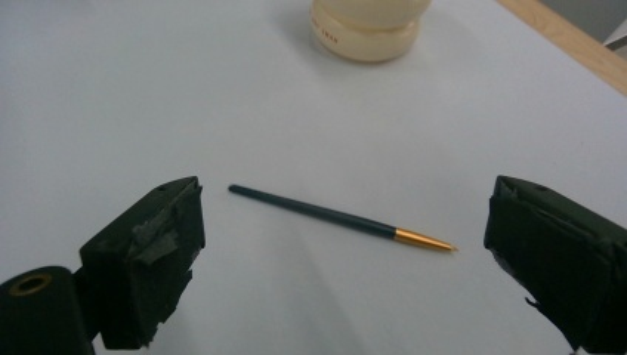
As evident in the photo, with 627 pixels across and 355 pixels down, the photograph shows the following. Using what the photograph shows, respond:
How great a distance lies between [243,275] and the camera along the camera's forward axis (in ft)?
0.60

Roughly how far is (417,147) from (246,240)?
5.66 inches

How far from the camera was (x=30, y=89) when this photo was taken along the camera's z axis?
246 mm

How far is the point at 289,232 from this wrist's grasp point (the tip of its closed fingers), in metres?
0.09

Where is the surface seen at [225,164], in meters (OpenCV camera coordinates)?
(-0.060, -0.009, 0.223)

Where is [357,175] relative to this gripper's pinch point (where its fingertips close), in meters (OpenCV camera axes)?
(0.023, -0.010, 0.114)

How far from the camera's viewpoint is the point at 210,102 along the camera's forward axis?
253 millimetres

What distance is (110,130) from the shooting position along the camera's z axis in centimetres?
23.1

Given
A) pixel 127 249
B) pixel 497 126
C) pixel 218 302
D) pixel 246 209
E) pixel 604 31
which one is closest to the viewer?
pixel 127 249

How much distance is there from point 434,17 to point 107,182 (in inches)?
13.47

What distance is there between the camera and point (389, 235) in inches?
7.91

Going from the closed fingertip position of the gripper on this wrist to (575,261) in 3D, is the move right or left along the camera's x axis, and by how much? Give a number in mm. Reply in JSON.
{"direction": "right", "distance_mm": 45}

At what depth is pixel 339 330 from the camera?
17.3cm

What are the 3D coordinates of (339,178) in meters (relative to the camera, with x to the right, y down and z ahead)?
(0.019, 0.000, 0.224)

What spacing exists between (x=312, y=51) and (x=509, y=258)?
257mm

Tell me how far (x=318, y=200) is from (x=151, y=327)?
0.498 ft

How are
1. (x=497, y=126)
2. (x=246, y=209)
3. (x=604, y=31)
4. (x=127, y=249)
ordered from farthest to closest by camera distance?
(x=604, y=31) > (x=497, y=126) > (x=246, y=209) > (x=127, y=249)

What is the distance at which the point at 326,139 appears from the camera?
241 mm

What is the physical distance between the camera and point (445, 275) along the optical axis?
0.19 m

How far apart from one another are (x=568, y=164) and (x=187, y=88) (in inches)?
12.09

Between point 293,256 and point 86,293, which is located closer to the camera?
point 86,293

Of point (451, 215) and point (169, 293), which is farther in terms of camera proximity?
point (451, 215)

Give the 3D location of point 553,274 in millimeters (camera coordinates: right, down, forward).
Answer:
(53, 21, 70)

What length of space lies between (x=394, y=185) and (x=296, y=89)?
11.4cm

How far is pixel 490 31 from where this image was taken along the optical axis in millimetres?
334

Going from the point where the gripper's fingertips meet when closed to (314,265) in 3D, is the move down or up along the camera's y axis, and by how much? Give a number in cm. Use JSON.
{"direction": "down", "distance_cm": 4.3}
